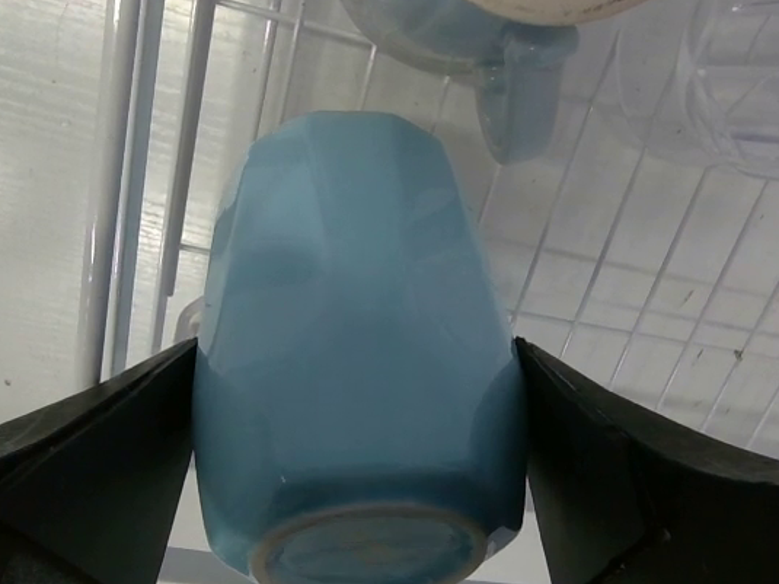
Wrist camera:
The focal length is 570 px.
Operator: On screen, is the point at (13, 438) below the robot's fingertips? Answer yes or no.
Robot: Yes.
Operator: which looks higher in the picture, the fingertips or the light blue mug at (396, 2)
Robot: The light blue mug at (396, 2).
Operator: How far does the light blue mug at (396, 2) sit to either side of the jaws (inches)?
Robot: right 0.4
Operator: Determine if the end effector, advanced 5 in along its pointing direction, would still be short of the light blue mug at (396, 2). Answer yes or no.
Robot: No.
